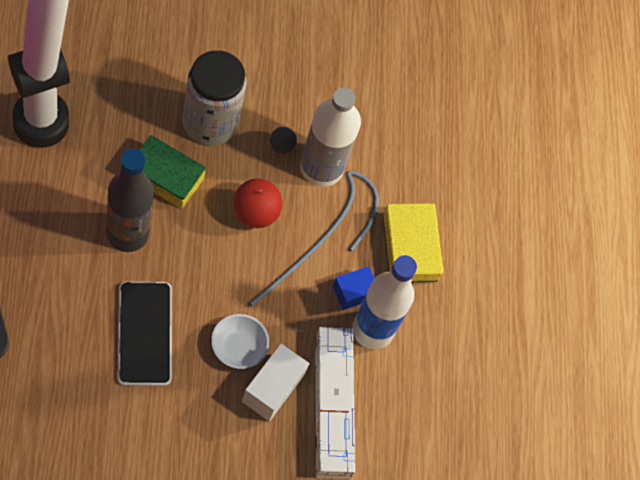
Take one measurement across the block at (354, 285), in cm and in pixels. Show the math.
Actual size ~ 4.9 cm
Opposite edges: (350, 272), (360, 304)
Size in pixels = sqrt((360 - 350)**2 + (304 - 272)**2) = 34 px
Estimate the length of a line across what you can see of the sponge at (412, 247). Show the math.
Actual size ~ 11.4 cm
Opposite edges: (408, 204), (417, 282)
Size in pixels = sqrt((417 - 408)**2 + (282 - 204)**2) = 79 px
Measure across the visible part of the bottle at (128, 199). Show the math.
Actual size ~ 5.9 cm
Opposite edges: (107, 198), (152, 202)
Size in pixels = sqrt((152 - 107)**2 + (202 - 198)**2) = 45 px
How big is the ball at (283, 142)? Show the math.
Actual size ~ 3.7 cm
Opposite edges: (283, 127), (283, 153)
Size in pixels = 153 - 127 = 26 px
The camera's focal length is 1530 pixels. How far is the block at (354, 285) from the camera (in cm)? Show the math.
Distance from the camera = focal length * actual size / size in pixels = 1530 * 4.9 / 34 = 220.5 cm
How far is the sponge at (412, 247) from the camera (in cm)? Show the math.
Distance from the camera = focal length * actual size / size in pixels = 1530 * 11.4 / 79 = 220.8 cm
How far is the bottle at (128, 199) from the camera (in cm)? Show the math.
Distance from the camera = focal length * actual size / size in pixels = 1530 * 5.9 / 45 = 200.6 cm
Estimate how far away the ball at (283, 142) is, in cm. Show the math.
Distance from the camera = focal length * actual size / size in pixels = 1530 * 3.7 / 26 = 217.7 cm
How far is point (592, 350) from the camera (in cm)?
217.2
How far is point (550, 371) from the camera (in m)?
2.15
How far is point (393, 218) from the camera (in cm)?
217.0
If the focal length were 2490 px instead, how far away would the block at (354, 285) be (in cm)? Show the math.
Distance from the camera = focal length * actual size / size in pixels = 2490 * 4.9 / 34 = 358.9 cm
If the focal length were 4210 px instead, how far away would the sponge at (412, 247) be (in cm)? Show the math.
Distance from the camera = focal length * actual size / size in pixels = 4210 * 11.4 / 79 = 607.5 cm
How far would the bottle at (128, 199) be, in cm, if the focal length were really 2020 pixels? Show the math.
Distance from the camera = focal length * actual size / size in pixels = 2020 * 5.9 / 45 = 264.8 cm
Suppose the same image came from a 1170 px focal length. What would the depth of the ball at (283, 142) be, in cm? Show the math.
Distance from the camera = focal length * actual size / size in pixels = 1170 * 3.7 / 26 = 166.5 cm
